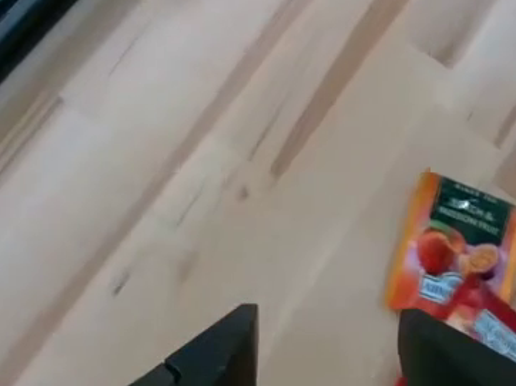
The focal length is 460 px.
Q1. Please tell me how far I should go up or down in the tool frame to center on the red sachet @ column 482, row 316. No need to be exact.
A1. down: 5 cm

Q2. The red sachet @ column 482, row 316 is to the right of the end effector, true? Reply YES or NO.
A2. YES

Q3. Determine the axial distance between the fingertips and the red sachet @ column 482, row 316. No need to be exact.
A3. about 11 cm

